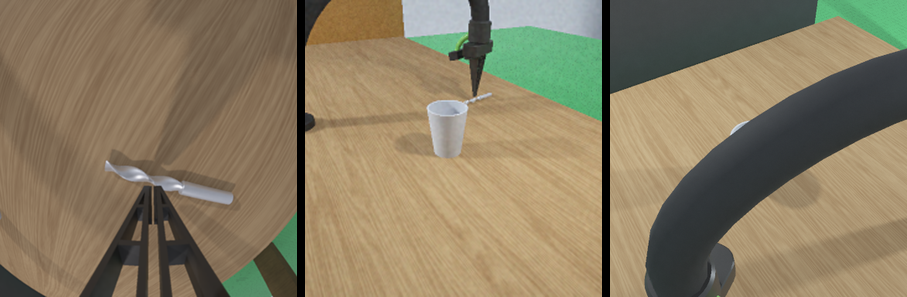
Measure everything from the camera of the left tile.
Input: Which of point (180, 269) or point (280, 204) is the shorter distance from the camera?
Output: Point (280, 204).
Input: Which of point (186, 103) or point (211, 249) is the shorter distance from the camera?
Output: Point (186, 103).
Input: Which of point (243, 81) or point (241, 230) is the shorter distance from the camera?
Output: Point (243, 81).
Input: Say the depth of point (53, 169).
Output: 13.0 cm.
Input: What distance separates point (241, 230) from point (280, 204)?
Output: 6.0 cm.
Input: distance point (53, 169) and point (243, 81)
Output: 18.8 cm.
